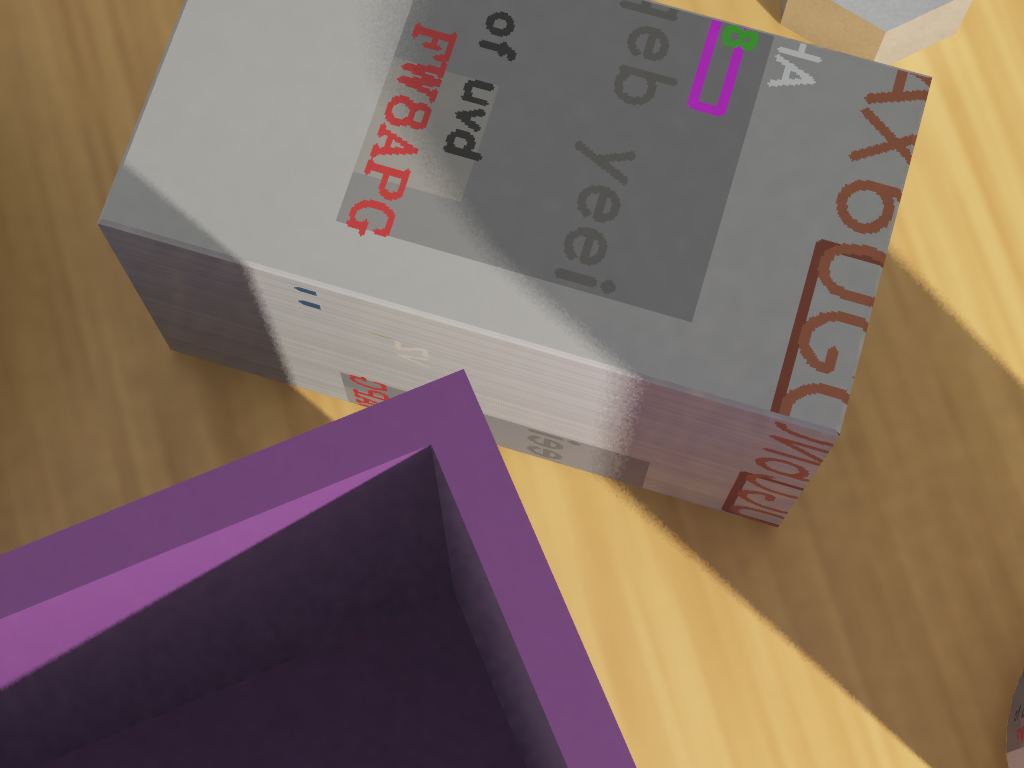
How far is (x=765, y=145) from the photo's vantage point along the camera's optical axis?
31.7 cm

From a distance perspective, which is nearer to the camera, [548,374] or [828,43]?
[548,374]

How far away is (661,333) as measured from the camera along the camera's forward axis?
1.009ft

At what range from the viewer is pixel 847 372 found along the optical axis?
30.6cm

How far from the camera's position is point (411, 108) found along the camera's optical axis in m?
0.32

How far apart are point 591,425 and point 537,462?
37mm

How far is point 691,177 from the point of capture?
315 millimetres

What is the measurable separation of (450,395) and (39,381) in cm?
15.4

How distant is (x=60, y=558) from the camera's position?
0.816ft

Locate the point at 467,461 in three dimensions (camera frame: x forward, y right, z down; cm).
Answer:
(25.3, -0.6, 1.1)

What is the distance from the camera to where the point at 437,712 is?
1.178 feet

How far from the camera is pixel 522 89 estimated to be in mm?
320

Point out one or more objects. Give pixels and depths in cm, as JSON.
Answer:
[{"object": "box", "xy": [529, 222], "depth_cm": 31.3}]

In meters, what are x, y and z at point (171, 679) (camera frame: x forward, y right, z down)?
(0.331, -0.061, 0.053)

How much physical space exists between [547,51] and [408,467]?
0.314 ft

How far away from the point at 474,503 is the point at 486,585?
1.3 centimetres

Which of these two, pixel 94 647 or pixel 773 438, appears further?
pixel 773 438

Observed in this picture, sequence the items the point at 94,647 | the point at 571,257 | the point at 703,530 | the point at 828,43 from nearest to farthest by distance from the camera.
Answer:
1. the point at 94,647
2. the point at 571,257
3. the point at 703,530
4. the point at 828,43
